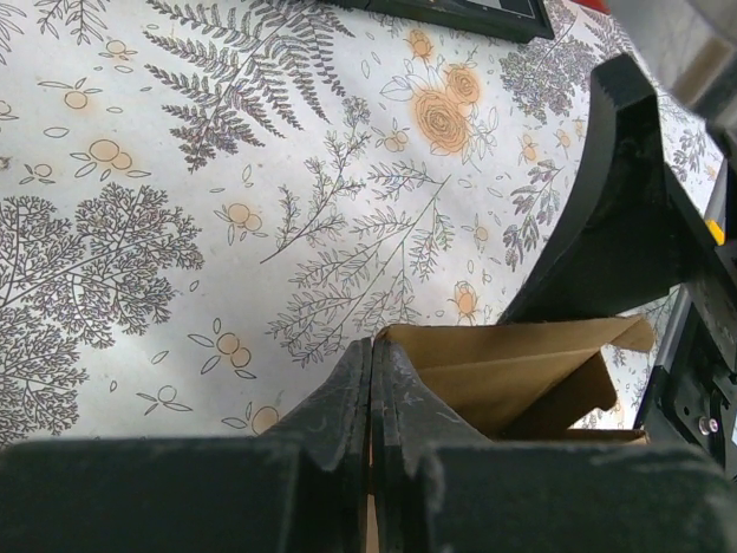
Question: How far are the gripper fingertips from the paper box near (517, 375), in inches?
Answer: 3.2in.

